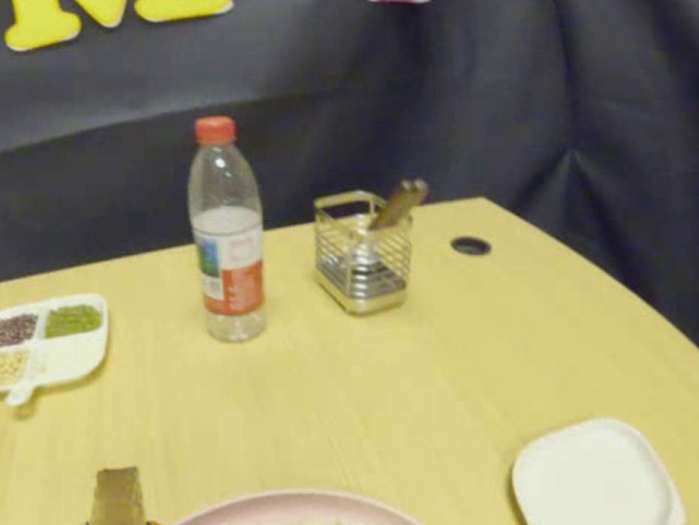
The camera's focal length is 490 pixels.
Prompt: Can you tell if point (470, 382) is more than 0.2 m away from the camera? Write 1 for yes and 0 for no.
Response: 1

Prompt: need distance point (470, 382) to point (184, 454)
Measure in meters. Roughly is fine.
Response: 0.27 m or so.

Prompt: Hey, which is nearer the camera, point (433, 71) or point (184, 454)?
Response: Point (184, 454) sits closer.

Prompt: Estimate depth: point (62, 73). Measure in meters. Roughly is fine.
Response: The depth is 0.59 m.

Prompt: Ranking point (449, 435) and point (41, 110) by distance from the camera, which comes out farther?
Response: Point (41, 110) is the farther one.

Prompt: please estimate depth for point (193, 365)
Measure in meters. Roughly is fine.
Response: Somewhere near 0.43 m.

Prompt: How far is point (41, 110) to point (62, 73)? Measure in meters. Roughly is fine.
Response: Estimated: 0.08 m.

